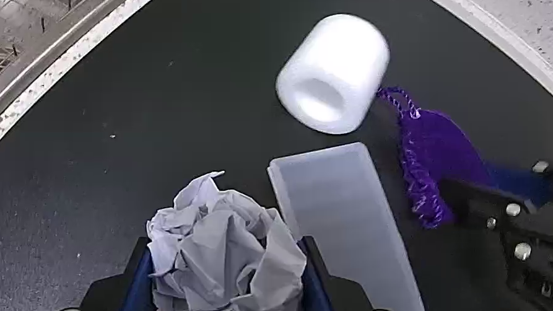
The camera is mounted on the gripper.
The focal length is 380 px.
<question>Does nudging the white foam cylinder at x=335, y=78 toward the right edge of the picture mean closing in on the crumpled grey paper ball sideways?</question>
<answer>No</answer>
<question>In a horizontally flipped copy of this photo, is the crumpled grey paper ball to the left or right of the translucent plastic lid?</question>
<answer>Right</answer>
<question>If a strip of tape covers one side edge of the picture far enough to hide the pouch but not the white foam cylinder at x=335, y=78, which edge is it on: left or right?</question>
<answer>Right</answer>
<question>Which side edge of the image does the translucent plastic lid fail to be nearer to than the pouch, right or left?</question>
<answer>Right</answer>
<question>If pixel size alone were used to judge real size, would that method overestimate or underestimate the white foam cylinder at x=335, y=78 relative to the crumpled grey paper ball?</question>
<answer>Underestimate</answer>
